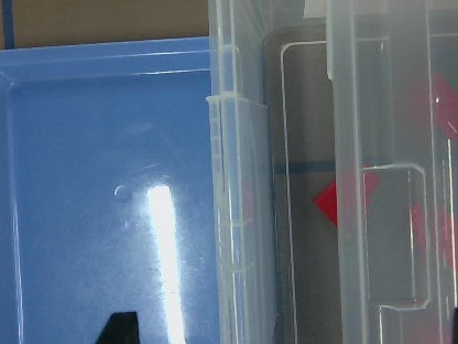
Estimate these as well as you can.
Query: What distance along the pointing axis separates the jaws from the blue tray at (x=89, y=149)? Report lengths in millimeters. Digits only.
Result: 326
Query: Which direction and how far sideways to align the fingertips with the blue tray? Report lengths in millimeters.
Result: 170 to the left
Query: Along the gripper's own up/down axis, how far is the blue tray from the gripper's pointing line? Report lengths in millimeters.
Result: 9 up
